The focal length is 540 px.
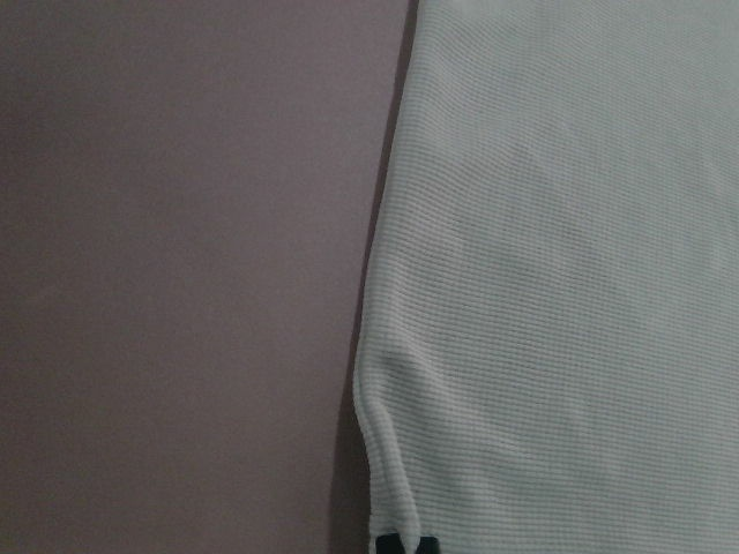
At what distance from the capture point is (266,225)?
0.549 feet

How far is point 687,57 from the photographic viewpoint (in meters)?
0.244

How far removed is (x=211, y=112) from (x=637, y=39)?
187 millimetres

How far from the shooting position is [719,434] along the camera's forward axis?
21.2 cm

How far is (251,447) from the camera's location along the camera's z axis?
153mm

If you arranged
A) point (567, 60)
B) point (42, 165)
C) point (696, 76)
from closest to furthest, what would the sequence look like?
point (42, 165) → point (567, 60) → point (696, 76)

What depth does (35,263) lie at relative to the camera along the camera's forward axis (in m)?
0.144

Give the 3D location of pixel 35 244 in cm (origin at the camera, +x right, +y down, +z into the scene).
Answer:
(-9.1, -1.0, 14.5)

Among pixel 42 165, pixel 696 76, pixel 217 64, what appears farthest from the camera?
pixel 696 76

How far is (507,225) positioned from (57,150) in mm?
147

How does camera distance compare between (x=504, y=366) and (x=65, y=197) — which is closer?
(x=65, y=197)

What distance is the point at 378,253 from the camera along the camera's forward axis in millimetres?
178

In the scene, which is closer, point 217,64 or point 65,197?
point 65,197

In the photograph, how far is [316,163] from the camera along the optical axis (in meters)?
0.177

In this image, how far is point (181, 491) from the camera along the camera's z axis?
14.5 centimetres

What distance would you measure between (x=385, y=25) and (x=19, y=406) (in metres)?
0.169

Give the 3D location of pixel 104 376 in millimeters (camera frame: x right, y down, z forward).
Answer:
(-71, 26, 144)

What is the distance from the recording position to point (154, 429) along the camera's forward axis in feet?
0.478

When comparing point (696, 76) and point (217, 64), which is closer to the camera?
point (217, 64)

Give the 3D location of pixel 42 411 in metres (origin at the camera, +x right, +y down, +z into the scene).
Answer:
(-0.084, 0.034, 0.138)

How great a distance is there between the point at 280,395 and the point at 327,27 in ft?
0.417

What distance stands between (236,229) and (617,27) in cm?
18.8

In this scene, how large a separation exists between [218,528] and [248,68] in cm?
14.0
